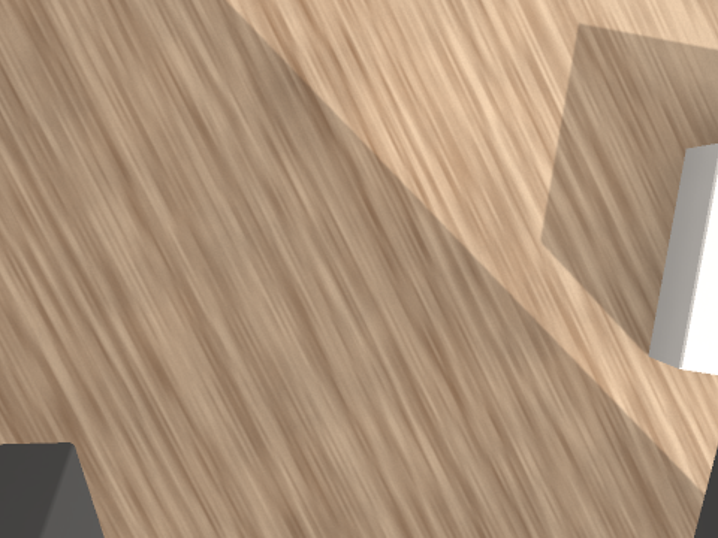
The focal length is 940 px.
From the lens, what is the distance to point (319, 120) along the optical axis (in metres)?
0.373

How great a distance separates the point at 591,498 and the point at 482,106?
168 mm

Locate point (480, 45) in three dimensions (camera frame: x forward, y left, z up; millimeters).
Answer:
(376, -49, 90)

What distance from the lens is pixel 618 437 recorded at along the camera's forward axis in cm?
38.9

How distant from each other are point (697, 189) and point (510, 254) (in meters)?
0.077

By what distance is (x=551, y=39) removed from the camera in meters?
0.377

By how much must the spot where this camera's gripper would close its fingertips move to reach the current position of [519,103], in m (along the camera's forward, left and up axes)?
(0.254, -0.060, 0.097)

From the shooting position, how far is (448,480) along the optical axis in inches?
15.16

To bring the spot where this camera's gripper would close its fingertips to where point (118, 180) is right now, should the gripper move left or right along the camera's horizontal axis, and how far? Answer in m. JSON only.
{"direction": "left", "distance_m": 0.099}

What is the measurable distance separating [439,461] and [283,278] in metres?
0.098

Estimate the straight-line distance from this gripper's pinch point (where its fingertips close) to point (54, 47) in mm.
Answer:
294

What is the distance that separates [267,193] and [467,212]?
0.266 ft

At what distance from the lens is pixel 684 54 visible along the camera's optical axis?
1.251 feet

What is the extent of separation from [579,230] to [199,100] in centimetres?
16.1

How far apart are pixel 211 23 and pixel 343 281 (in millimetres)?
114

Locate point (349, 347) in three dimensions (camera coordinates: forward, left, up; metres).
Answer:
(0.379, 0.004, -0.032)

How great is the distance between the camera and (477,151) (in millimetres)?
378

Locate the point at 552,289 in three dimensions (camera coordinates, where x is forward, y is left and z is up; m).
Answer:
(0.383, -0.079, -0.008)

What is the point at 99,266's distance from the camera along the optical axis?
371mm

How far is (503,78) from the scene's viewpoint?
1.237ft

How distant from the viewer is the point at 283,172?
0.373m
